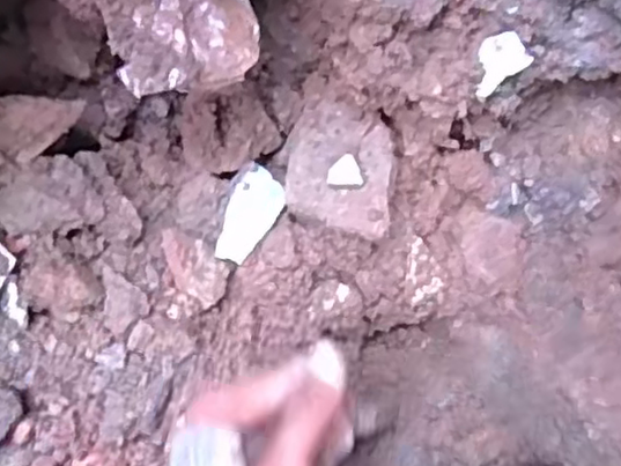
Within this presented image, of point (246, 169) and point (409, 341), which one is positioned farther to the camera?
point (409, 341)

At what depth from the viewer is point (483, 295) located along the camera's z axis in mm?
474

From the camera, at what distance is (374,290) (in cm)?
47.5

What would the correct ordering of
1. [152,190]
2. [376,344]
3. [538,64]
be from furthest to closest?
[376,344] → [152,190] → [538,64]

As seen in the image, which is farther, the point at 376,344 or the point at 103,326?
the point at 376,344

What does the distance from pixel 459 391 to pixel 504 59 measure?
225mm

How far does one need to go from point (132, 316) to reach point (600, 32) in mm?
299

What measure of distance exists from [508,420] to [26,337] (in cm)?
28.9

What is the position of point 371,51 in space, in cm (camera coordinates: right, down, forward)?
(3.2, -9.6, 41.4)

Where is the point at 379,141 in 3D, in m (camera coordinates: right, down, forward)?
(0.041, -0.055, 0.469)

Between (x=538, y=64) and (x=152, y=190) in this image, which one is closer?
(x=538, y=64)

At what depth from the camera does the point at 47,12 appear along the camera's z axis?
16.78 inches

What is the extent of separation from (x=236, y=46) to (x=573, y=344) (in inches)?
10.14

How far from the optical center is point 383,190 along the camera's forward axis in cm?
45.4

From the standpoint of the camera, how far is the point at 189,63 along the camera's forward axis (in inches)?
14.17

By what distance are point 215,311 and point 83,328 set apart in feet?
0.247

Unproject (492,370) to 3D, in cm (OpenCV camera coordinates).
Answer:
(11.6, 8.7, 50.5)

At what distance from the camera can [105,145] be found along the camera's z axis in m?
0.473

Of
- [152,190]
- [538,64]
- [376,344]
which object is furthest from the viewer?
[376,344]

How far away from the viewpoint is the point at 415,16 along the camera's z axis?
391 millimetres

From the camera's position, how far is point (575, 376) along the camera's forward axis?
45.8cm

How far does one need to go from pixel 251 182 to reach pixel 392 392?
6.95 inches

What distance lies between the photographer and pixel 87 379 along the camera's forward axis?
0.446 metres
